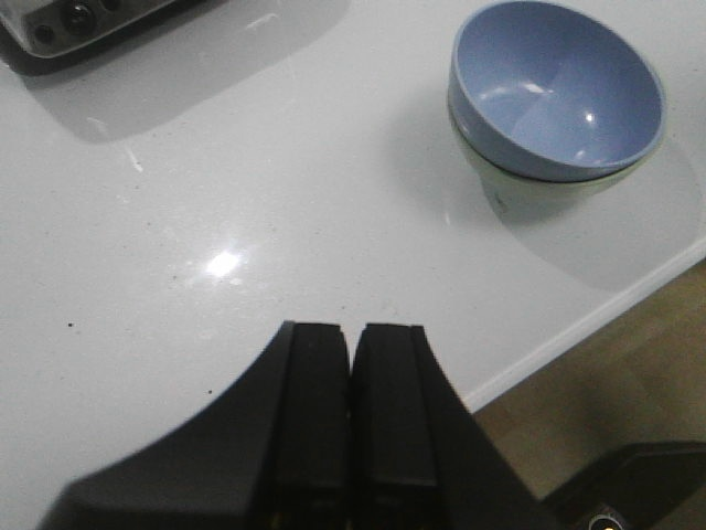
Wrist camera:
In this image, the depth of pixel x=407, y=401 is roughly 8.8 cm.
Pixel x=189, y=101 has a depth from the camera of 45.9 cm.
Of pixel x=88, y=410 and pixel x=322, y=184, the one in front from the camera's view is pixel x=88, y=410.
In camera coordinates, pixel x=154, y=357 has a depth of 35.7 cm.
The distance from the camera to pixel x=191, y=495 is 6.3 cm.
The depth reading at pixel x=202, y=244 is 39.2 cm.
